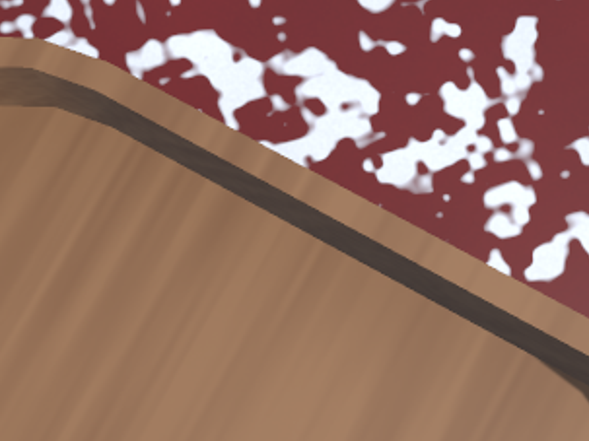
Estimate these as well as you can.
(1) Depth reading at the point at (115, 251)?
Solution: 158 millimeters
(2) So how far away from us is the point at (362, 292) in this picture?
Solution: 160 millimeters
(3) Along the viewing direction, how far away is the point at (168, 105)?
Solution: 142 millimeters
